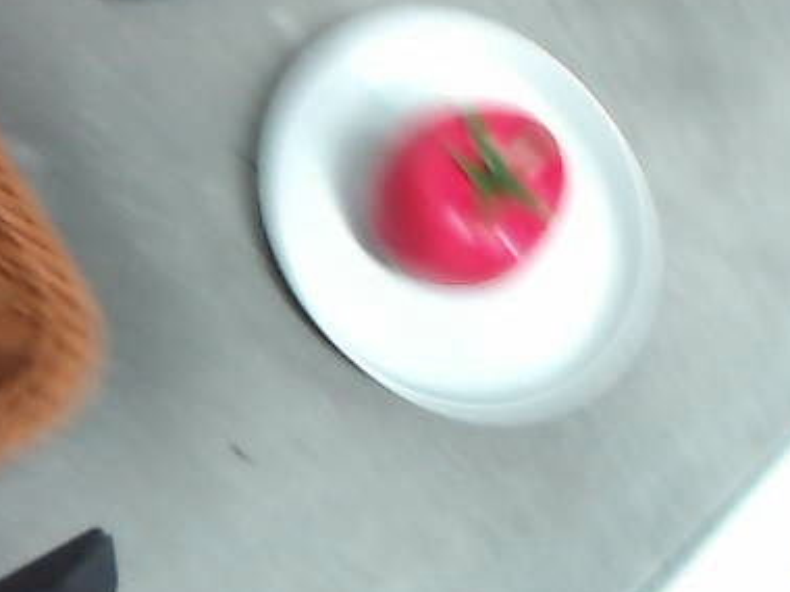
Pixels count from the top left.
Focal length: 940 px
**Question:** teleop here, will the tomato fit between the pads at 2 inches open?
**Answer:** no

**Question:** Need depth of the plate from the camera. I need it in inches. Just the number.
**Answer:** 16.9

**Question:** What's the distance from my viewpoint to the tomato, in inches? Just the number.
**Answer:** 14.1

